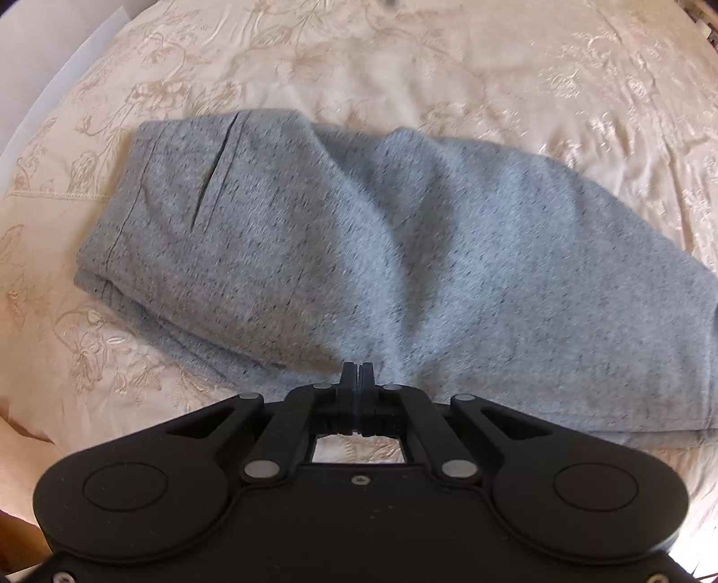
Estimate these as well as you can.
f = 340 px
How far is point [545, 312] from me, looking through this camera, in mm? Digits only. 210
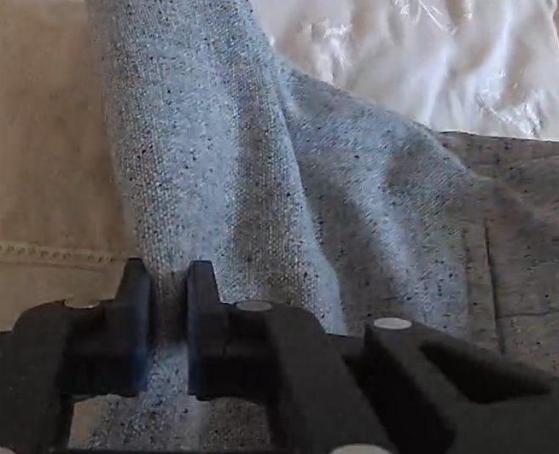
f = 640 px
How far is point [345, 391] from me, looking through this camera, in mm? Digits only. 80
